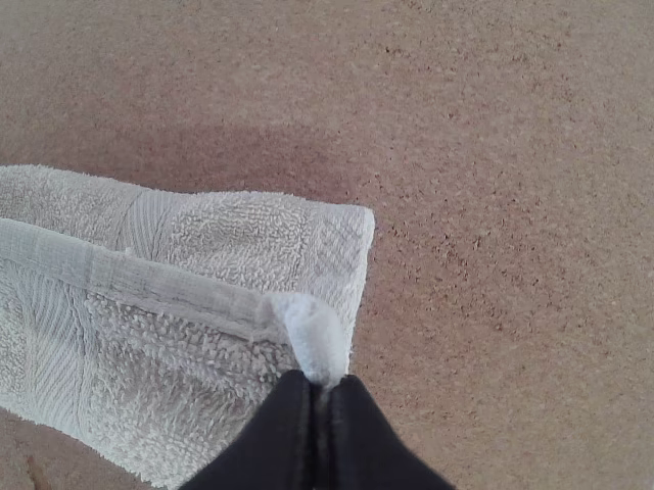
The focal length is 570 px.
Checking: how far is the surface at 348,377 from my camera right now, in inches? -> ~3.6in.
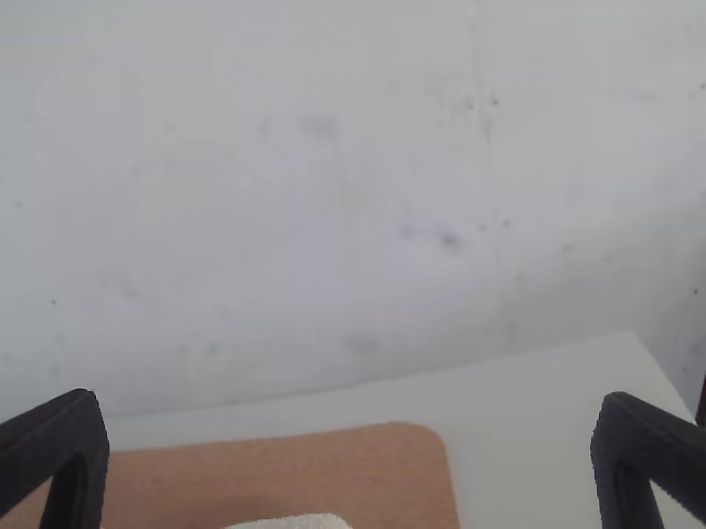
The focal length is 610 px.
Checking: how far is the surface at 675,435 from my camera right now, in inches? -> ~2.8in.
